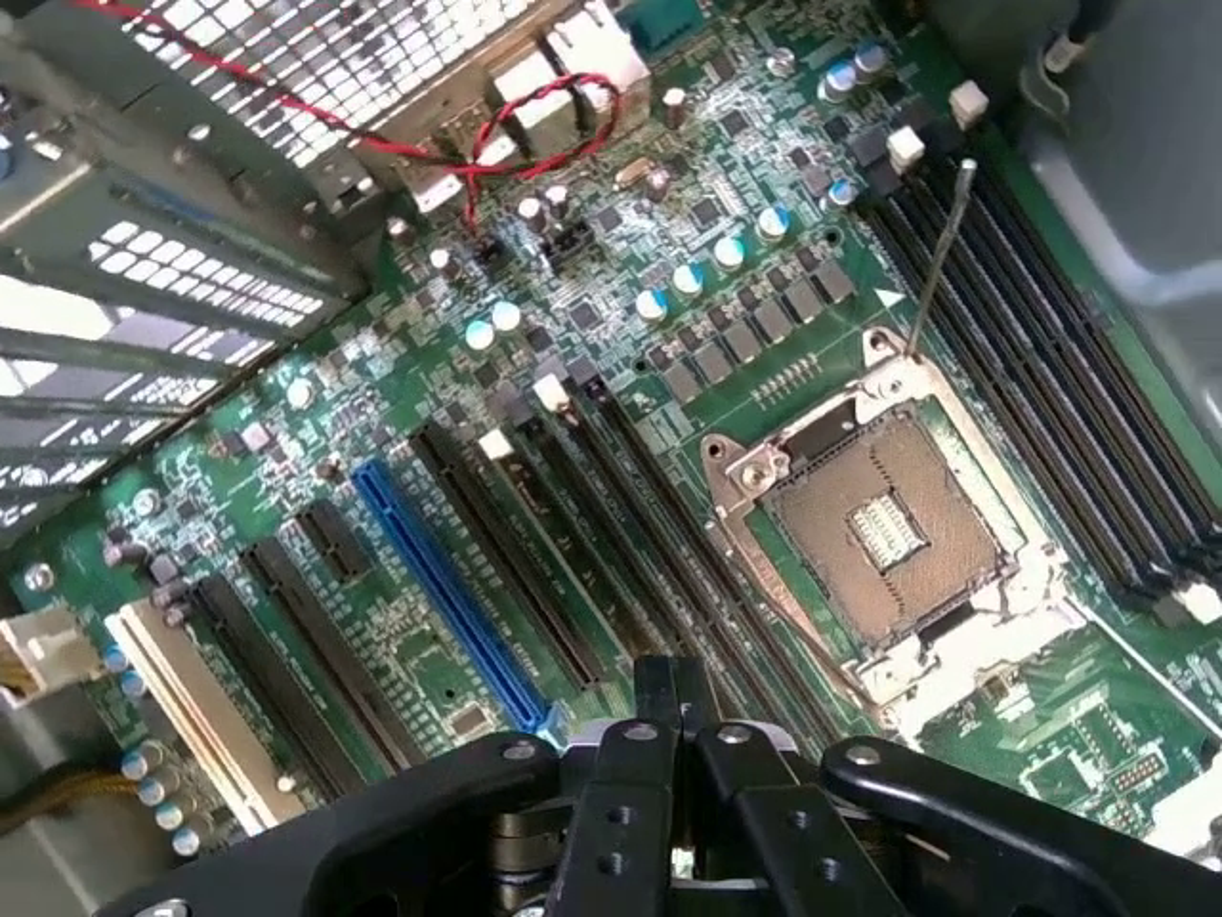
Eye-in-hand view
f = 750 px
Input: Would you mind estimating how wide the open CPU socket is? Measure in cm.
Output: 7.9
